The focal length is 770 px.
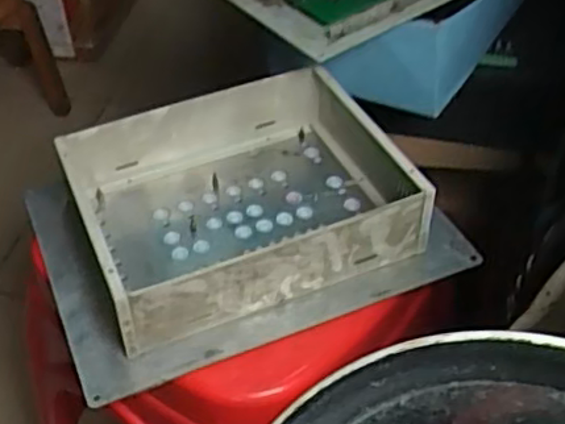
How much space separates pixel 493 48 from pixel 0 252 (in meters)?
0.819

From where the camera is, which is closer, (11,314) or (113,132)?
(113,132)

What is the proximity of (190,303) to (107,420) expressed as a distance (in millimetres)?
465

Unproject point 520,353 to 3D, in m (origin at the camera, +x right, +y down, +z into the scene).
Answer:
(0.037, 0.022, 0.126)

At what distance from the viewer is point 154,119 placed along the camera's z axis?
61.8cm

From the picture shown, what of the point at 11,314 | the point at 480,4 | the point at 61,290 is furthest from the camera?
the point at 11,314

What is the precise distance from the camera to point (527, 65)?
72.0 centimetres

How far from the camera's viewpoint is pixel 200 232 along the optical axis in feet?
1.998

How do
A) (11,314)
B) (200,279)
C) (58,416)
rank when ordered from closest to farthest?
(200,279) → (58,416) → (11,314)

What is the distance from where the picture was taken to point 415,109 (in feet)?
2.196

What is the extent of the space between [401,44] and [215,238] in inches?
8.39

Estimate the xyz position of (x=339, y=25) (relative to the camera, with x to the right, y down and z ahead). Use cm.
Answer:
(4.6, -15.1, 62.0)

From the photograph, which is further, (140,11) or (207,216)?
(140,11)

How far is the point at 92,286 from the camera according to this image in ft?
1.864

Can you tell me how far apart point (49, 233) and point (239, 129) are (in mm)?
184

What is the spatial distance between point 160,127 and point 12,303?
0.624m

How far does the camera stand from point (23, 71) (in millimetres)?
1477

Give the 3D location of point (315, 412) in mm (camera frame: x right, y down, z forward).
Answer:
(6, 35, 138)

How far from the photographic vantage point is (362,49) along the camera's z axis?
614mm

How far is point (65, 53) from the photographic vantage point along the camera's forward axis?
1.518 metres

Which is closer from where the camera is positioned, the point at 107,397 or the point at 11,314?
the point at 107,397

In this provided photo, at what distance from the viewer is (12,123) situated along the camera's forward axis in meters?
1.361

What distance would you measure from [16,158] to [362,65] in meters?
0.850
